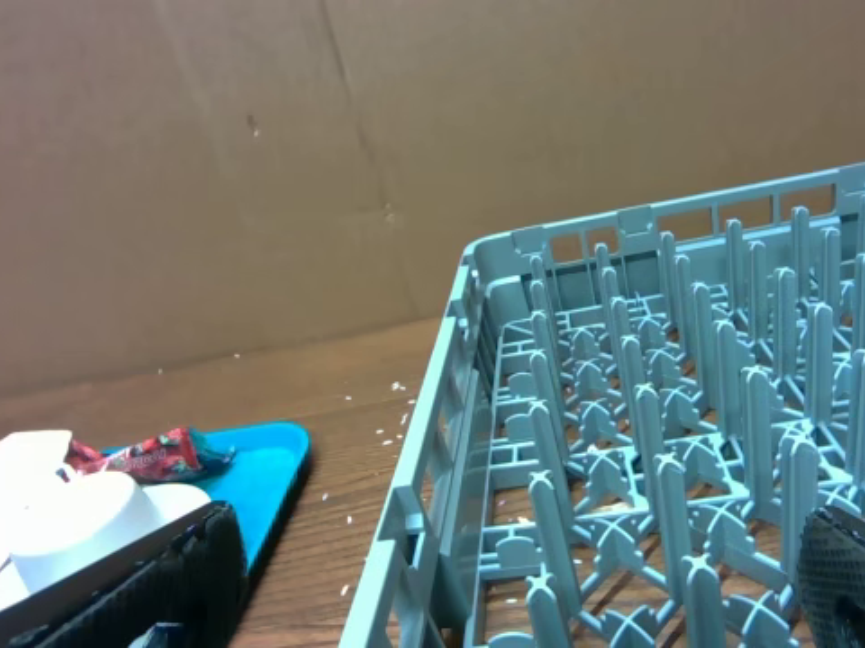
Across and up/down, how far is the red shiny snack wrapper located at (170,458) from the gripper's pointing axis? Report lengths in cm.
Left 25.1 centimeters, then down 19.0 centimeters
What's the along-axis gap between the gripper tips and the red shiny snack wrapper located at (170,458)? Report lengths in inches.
10.4 inches
